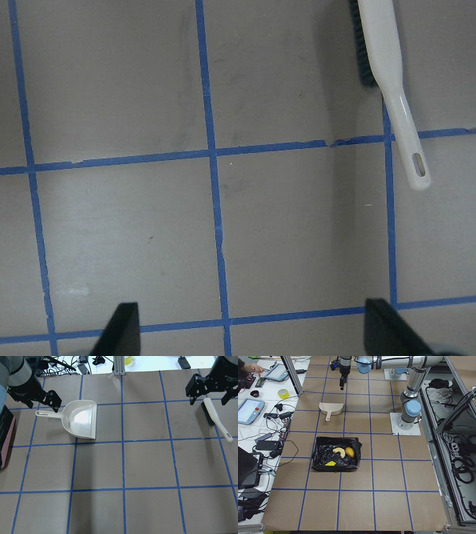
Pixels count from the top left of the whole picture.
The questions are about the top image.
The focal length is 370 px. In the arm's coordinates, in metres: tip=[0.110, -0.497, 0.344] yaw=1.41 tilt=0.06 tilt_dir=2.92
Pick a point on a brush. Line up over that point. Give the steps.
Brush: at (388, 56)
Where the gripper would land: (231, 210)
Gap right in the image ≈ 0.190 m
Gap up in the image ≈ 0.191 m
Image right, in the arm's axes = (cos(yaw), sin(yaw)) = (cos(1.41), sin(1.41)) = (0.160, 0.987)
Image up, in the arm's axes = (-sin(yaw), cos(yaw)) = (-0.987, 0.160)
Move = gap right × image right + gap up × image up = 0.190 × (0.160, 0.987) + 0.191 × (-0.987, 0.160) = (-0.158, 0.218) m
Target = tip + move = (0.110, -0.497) + (-0.158, 0.218) = (-0.048, -0.279) m
Distance to move = √((-0.158)² + 0.218²) = 0.269 m
Lined up to begin with (within 0.02 m)? 0.269 ≥ 0.02, so no
